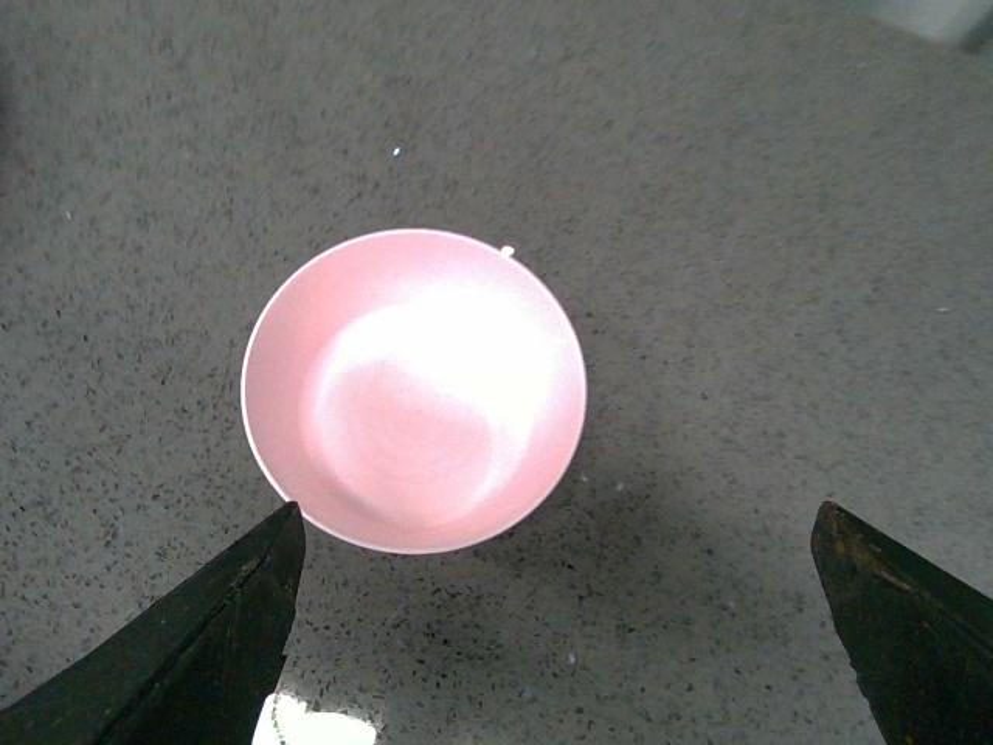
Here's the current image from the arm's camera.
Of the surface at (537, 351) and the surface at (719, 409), the surface at (537, 351) is higher.
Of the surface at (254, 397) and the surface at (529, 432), the surface at (529, 432) is lower.
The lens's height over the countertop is 251 millimeters.
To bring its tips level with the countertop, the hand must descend 151 millimeters.
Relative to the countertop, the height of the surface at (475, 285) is 27 millimeters.
